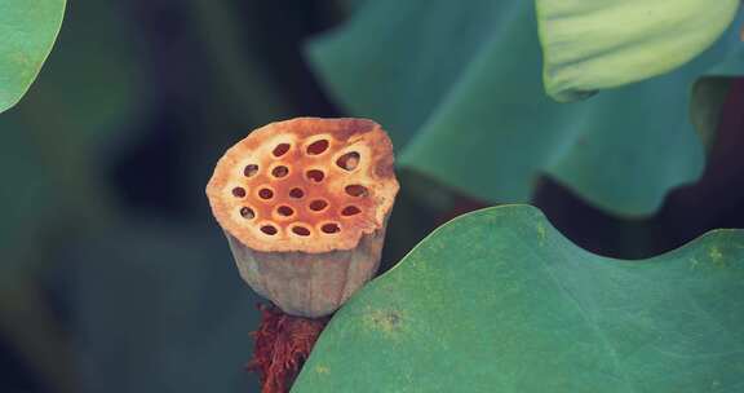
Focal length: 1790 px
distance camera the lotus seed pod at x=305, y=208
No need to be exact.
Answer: 81 cm
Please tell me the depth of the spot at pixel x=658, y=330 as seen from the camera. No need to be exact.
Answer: 86 cm
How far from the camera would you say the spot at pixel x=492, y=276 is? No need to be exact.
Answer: 85 cm
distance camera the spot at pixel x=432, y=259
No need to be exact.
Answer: 83 cm
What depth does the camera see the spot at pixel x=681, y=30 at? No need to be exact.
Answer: 85 cm
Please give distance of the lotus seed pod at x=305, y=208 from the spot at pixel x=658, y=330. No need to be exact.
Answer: 18 cm
